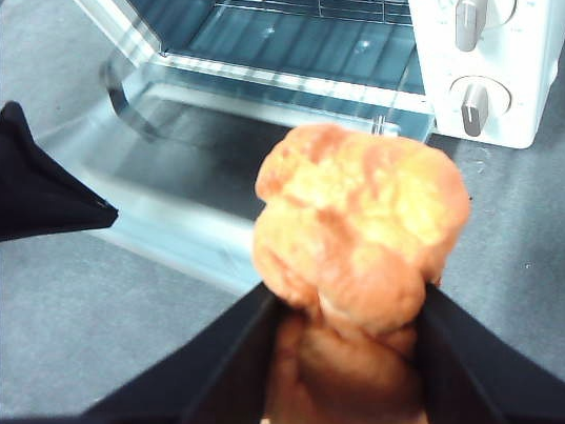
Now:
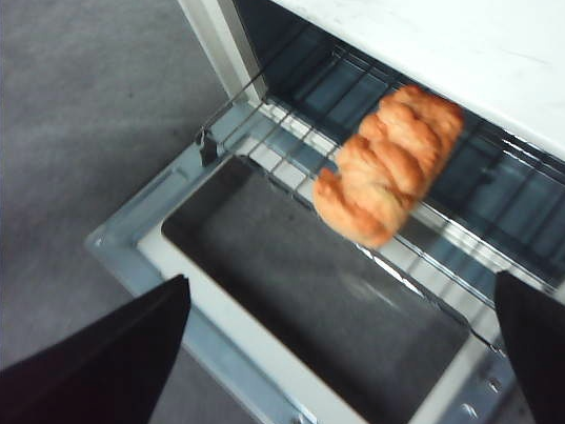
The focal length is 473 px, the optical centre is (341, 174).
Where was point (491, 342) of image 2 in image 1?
hidden
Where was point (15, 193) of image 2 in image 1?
out of view
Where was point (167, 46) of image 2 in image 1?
[81, 61]
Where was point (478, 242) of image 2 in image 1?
[362, 92]
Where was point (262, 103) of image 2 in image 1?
[158, 55]
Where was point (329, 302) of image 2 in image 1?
hidden
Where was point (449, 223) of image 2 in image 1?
[334, 86]
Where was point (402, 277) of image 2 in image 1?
hidden
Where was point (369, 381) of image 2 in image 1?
hidden
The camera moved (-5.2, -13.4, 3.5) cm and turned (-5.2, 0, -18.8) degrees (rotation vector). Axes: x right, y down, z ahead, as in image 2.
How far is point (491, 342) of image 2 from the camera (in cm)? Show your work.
Same point in image 1: hidden, so can't triangulate
Depth ≈ 31.7 cm
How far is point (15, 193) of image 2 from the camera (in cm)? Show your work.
Same point in image 1: out of view, so can't triangulate
Depth ≈ 42.5 cm
